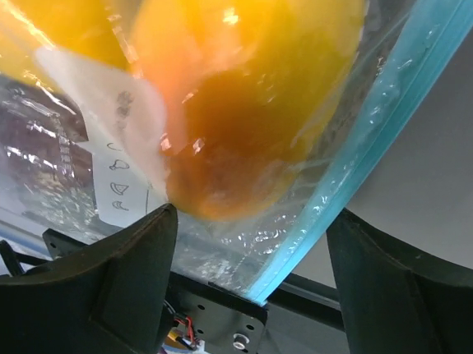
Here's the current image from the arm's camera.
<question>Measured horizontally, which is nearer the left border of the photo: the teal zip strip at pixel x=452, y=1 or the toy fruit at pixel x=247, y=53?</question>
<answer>the toy fruit</answer>
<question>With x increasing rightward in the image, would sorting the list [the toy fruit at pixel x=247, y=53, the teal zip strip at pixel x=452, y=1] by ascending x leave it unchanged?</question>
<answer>yes</answer>
